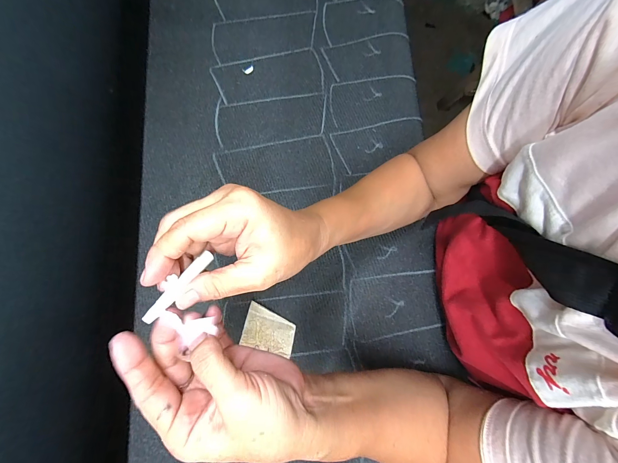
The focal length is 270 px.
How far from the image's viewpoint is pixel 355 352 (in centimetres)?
34.5

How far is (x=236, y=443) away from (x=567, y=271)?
0.762 feet

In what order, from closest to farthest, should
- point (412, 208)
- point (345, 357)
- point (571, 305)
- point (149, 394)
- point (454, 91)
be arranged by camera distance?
point (149, 394) < point (571, 305) < point (412, 208) < point (345, 357) < point (454, 91)

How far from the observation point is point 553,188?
19.6 centimetres

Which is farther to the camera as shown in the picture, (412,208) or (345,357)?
(345,357)

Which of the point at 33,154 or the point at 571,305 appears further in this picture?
the point at 33,154

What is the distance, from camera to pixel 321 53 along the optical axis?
0.436 meters

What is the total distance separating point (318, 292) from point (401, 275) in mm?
112

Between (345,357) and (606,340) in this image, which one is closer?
(606,340)

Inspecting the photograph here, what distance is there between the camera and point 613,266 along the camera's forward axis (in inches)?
6.40

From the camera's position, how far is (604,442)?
168 mm

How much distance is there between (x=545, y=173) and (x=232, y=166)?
355mm

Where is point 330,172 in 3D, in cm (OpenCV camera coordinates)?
(3.1, -8.6, 39.9)

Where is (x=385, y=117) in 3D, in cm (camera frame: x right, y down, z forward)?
(11.4, -17.0, 40.9)

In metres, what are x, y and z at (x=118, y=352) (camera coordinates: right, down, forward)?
(-0.106, 0.067, 0.152)

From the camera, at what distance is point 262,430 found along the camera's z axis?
0.151 meters

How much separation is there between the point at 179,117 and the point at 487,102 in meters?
0.393

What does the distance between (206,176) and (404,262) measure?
0.305 metres

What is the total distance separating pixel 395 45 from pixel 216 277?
459 millimetres

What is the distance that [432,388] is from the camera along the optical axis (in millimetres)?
273

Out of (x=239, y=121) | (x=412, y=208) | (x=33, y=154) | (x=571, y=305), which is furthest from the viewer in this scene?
(x=33, y=154)

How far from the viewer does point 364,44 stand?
43.2 centimetres

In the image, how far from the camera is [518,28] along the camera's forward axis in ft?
0.714
